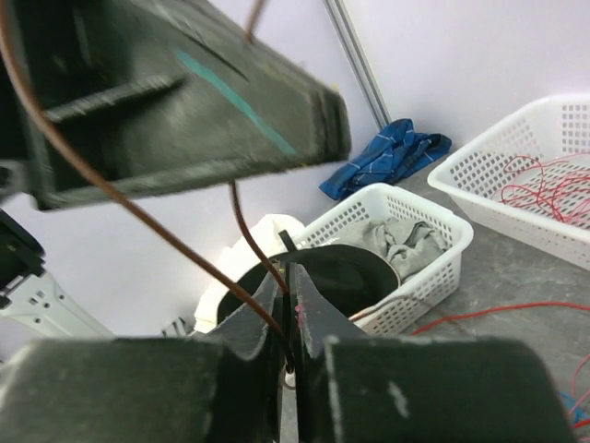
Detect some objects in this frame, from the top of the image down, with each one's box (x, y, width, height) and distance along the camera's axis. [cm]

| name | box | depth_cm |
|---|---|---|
| white plastic basket | [428, 94, 162, 175] | 60.6 |
| blue plaid cloth | [320, 119, 132, 81] | 82.1 |
| red cable | [497, 154, 93, 73] | 55.7 |
| white plastic basket | [293, 184, 180, 151] | 65.8 |
| white cloth | [195, 214, 109, 118] | 78.5 |
| gray cloth | [330, 219, 116, 63] | 54.8 |

